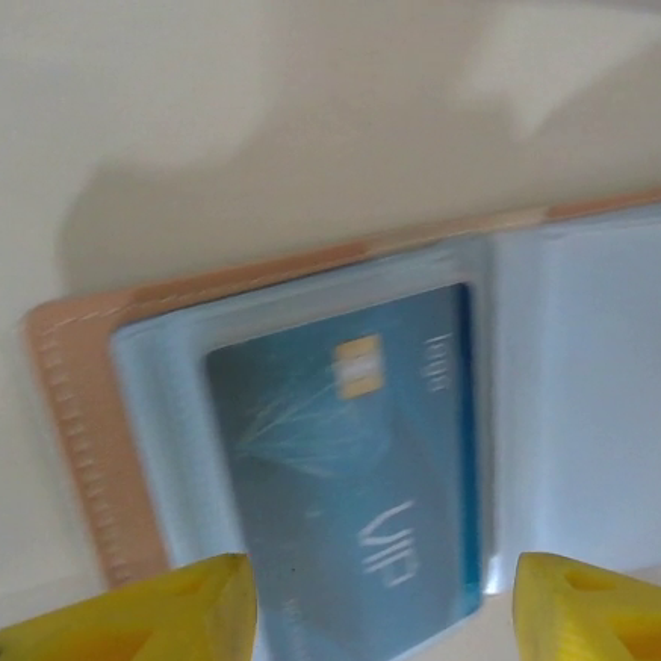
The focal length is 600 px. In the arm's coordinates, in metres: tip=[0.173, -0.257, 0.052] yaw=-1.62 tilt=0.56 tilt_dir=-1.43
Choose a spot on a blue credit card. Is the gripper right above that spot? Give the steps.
Blue credit card: pixel (345, 484)
Spot straight below the gripper: (315, 507)
Error right in the image ~ 0.006 m
Error up in the image ~ 0.003 m
Image right, in the arm's axes = (cos(yaw), sin(yaw)) = (cos(-1.62), sin(-1.62)) = (-0.049, -0.999)
Image up, in the arm's axes = (-sin(yaw), cos(yaw)) = (0.999, -0.049)
Move = error right * image right + error up * image up = 0.006 * (-0.049, -0.999) + 0.003 * (0.999, -0.049) = (0.003, -0.006) m
New position = tip + move = (0.173, -0.257) + (0.003, -0.006) = (0.176, -0.263) m
Distance to move = sqrt(0.003**2 + (-0.006)**2) = 0.007 m
Lined up (within 0.02 m)? 0.007 < 0.02, so yes
